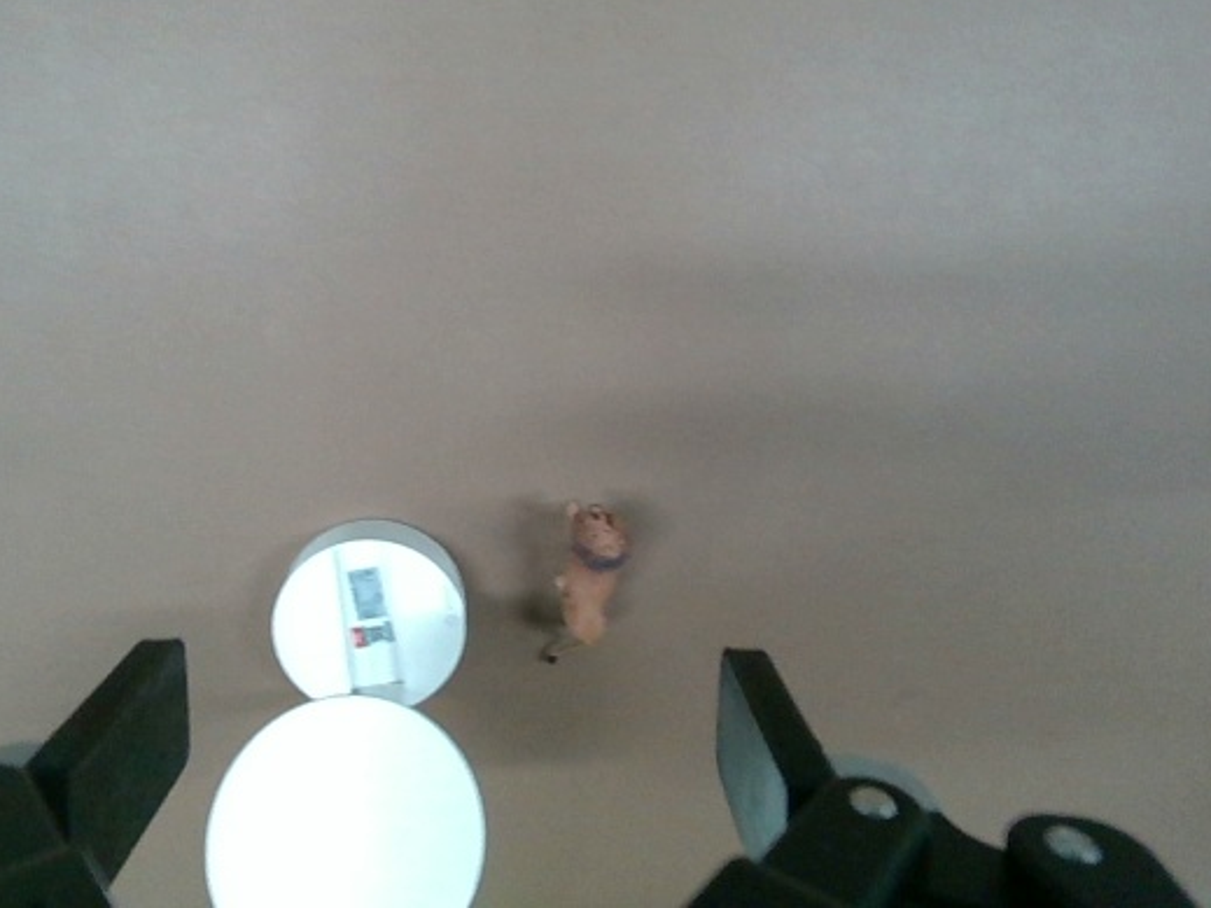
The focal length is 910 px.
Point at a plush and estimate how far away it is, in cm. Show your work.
Pixel: (600, 540)
Edges: (557, 580), (612, 590)
Size in the image = sqrt((612 - 557)**2 + (590 - 580)**2) = 56 px
True size ~ 3.5 cm
Depth = focal length * true size / size in the image = 910 * 3.5 / 56 = 56.9 cm
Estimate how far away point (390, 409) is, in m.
0.57
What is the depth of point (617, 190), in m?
0.56
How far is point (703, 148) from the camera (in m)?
0.56
